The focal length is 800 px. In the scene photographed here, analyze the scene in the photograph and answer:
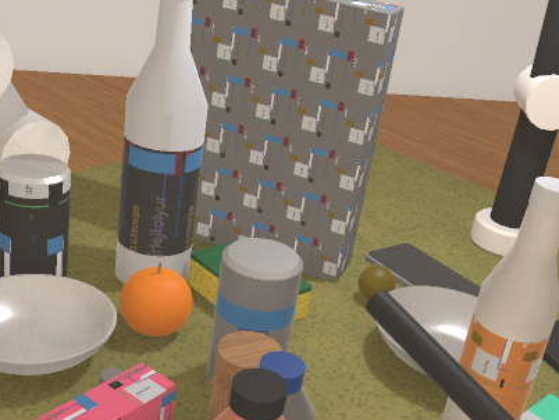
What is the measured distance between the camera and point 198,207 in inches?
35.55

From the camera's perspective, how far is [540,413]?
0.707 m

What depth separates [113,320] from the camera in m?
0.683

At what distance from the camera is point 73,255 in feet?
2.770

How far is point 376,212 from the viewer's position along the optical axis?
1.067 meters

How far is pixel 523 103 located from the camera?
93.5 cm

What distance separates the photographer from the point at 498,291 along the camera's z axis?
0.593m

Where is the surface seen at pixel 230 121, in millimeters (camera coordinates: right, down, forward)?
(-52, -93, 852)

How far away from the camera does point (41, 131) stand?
0.811m

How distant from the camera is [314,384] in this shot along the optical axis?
70.0cm

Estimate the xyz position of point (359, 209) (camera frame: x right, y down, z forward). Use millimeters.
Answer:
(88, -1, 881)

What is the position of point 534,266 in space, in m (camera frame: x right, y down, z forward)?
(0.186, 0.041, 0.581)
